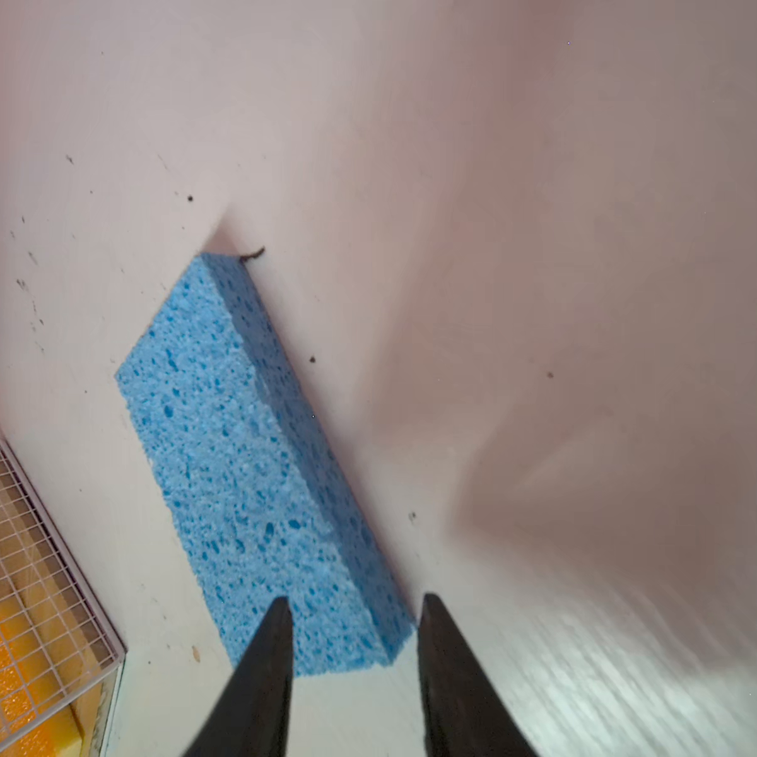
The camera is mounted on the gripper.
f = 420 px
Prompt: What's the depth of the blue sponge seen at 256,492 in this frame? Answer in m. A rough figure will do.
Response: Approximately 0.13 m.

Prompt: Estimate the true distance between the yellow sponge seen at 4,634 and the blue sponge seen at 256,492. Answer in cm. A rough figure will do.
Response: My estimate is 31 cm.

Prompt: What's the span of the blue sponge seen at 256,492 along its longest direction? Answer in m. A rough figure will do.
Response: About 0.12 m, I think.

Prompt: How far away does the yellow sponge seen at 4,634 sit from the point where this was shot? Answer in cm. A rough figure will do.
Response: Roughly 30 cm from the viewpoint.

